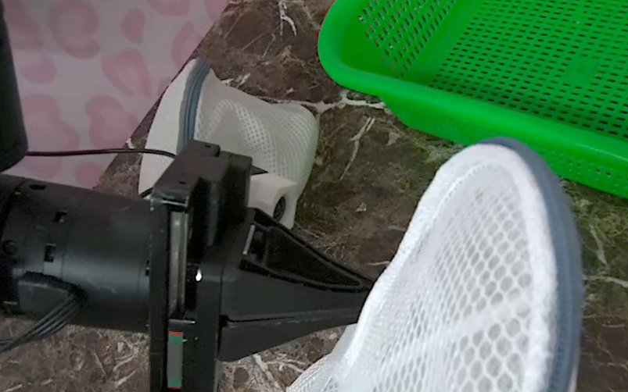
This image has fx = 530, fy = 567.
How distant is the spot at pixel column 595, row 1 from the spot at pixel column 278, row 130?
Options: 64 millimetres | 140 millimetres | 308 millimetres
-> 308 millimetres
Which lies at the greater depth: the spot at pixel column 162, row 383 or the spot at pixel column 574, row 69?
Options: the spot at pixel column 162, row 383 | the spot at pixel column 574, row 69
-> the spot at pixel column 574, row 69
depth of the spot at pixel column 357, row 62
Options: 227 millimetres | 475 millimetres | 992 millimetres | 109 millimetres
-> 475 millimetres
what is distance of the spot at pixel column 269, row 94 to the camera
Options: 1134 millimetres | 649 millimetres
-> 649 millimetres
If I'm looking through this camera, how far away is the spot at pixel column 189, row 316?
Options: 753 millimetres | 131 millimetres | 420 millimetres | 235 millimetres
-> 235 millimetres
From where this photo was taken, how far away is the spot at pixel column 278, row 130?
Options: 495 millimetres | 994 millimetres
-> 495 millimetres
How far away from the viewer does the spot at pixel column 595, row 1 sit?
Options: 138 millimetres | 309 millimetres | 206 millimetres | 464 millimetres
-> 464 millimetres
